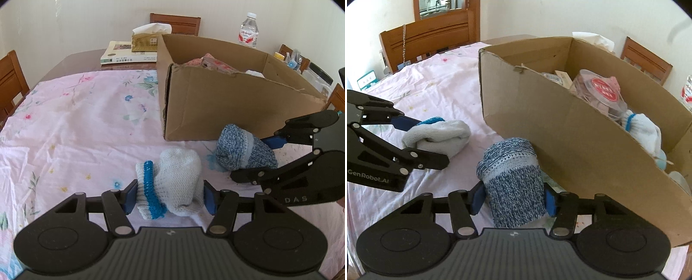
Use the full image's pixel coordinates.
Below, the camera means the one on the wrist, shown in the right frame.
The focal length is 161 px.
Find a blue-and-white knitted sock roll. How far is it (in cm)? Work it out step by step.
Location: (513, 183)
Edges: (486, 192), (541, 173)
Span in pixels = sqrt((541 - 486)**2 + (192 - 173)**2) = 58 px
Real span ~ 4.9 cm
Depth = focal length * real span / span in pixels = 161 * 4.9 / 58 = 13.6 cm
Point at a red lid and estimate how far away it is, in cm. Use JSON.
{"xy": [604, 90], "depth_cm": 17.0}
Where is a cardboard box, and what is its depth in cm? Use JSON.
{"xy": [541, 129], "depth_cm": 13.5}
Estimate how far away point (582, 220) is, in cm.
14.2
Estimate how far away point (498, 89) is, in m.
0.150
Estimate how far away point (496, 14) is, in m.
1.368
